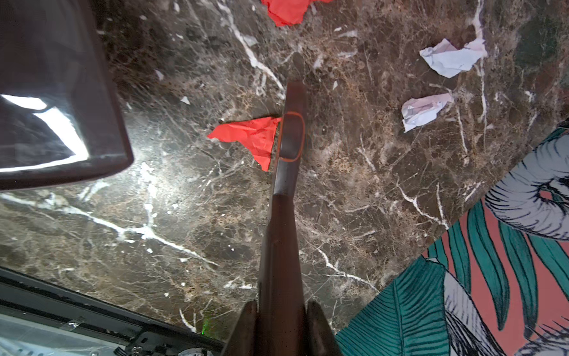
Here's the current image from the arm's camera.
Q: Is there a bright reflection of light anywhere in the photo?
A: Yes, on the left side
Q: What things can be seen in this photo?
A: Red scraps, whitish paper scraps, a long brown tool, a shiny dark brown object, patterned fabric, a marbled surface
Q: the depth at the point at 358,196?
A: ~326 mm.
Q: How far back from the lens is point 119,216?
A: ~237 mm.
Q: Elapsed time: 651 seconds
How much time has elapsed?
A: 651 seconds
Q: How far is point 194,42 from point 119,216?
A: ~190 mm.
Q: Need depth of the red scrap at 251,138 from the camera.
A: ~249 mm.
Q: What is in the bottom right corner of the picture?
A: Patterned fabric with leaves
